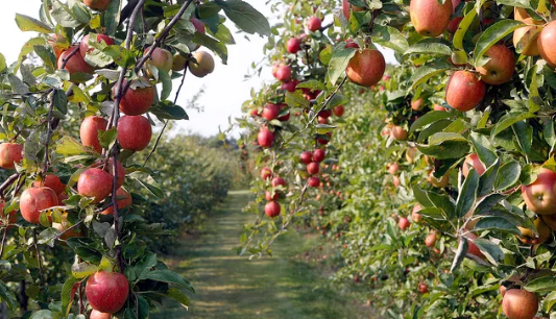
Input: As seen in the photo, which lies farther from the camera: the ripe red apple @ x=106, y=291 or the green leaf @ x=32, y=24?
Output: green leaf
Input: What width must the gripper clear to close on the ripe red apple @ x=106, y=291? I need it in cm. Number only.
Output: 7.0
